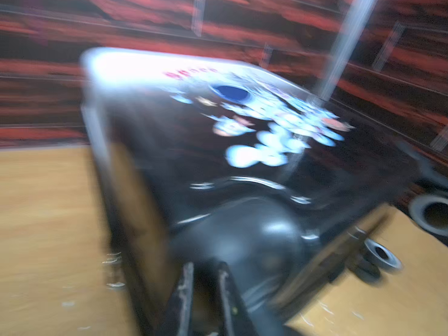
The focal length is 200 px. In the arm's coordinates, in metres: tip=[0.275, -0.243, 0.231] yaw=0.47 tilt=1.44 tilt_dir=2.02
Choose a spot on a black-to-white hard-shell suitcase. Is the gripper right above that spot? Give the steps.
Black-to-white hard-shell suitcase: at (185, 148)
Spot straight below the gripper: (197, 268)
Offset right in the image ≈ -0.010 m
Offset up in the image ≈ 0.075 m
Image right, in the arm's axes = (cos(yaw), sin(yaw)) = (cos(0.47), sin(0.47)) = (0.892, 0.453)
Image up, in the arm's axes = (-sin(yaw), cos(yaw)) = (-0.453, 0.892)
Move = offset right × image right + offset up × image up = -0.010 × (0.892, 0.453) + 0.075 × (-0.453, 0.892) = (-0.043, 0.062) m
New position = tip + move = (0.275, -0.243) + (-0.043, 0.062) = (0.232, -0.181) m
Distance to move = √((-0.043)² + 0.062²) = 0.075 m
Lined up (within 0.02 m)? 0.075 ≥ 0.02, so no
